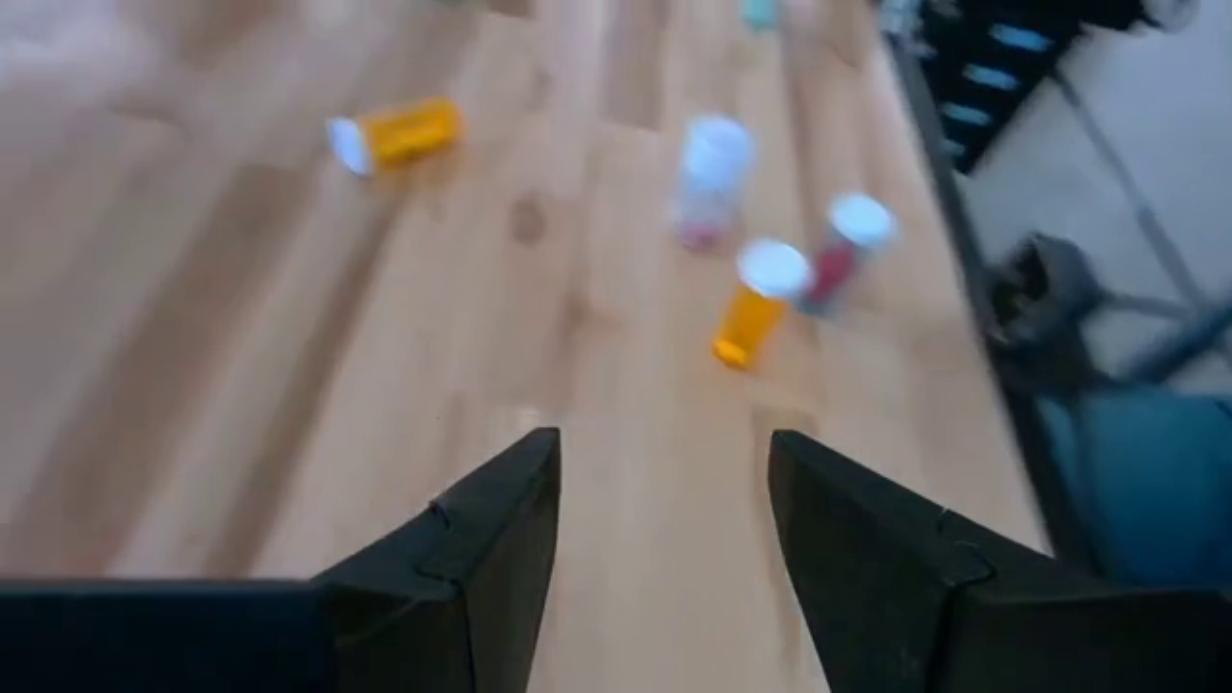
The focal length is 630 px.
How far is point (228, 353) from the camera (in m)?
0.261
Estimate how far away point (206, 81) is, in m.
0.351
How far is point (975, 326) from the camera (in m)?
0.347
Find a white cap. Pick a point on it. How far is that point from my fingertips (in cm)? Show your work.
Where the fingertips would meet: at (678, 460), depth ~ 11.0 cm
White cap: at (772, 266), depth ~ 25.6 cm
Ahead = object depth - fingertip depth = 25.6 - 11.0 = 14.6 cm
Right of the fingertips ~ 5.2 cm
Down from the fingertips ~ -5.4 cm
Distance = sqrt(ahead**2 + right**2 + down**2) = sqrt(14.6**2 + 5.2**2 + (-5.4)**2) = 16.4 cm
